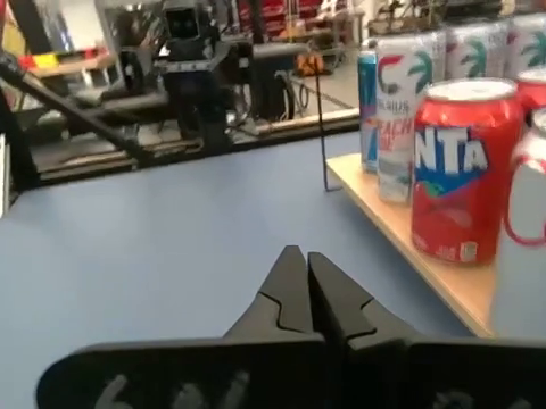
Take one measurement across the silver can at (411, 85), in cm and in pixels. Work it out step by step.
Actual size ≈ 12.7 cm
Endpoints: (411, 33), (411, 181)
Size in pixels = 181 - 33 = 148 px
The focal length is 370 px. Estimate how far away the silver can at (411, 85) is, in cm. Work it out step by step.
Depth = focal length · actual size / size in pixels = 370 · 12.7 / 148 = 31.8 cm
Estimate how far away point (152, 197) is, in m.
0.566
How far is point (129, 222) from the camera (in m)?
0.498
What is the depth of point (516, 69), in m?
0.324
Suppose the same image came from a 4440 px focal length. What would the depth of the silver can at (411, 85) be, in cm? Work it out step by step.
Depth = focal length · actual size / size in pixels = 4440 · 12.7 / 148 = 381.0 cm
